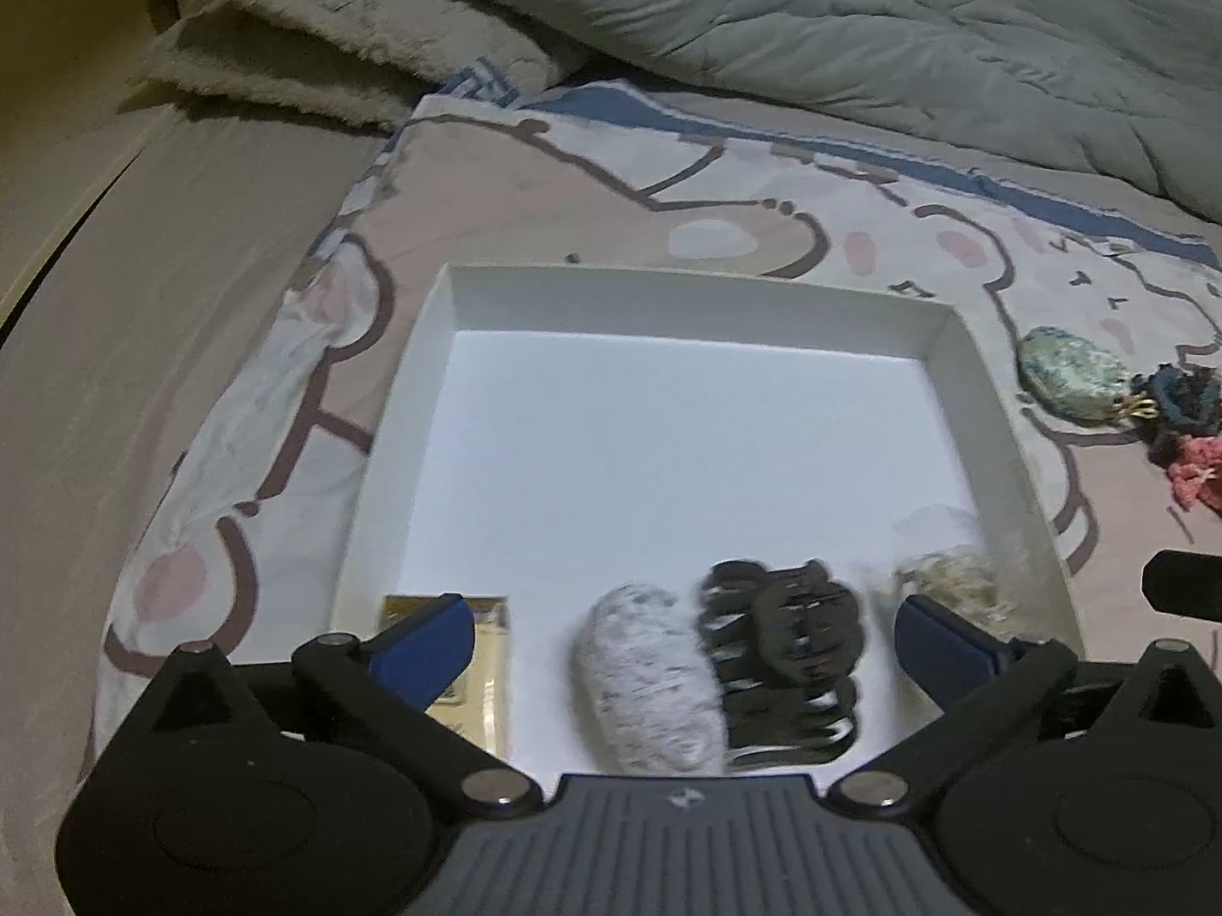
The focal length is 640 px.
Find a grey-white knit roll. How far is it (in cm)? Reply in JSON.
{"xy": [651, 683], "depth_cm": 22.1}
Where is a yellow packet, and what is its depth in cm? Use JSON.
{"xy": [488, 673], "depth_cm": 22.9}
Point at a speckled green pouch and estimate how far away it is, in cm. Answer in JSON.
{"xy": [1071, 383], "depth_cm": 38.5}
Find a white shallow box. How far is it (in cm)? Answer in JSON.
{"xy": [412, 374], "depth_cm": 29.7}
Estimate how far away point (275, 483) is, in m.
0.275
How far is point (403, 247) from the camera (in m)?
0.381
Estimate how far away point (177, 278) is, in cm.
36.2
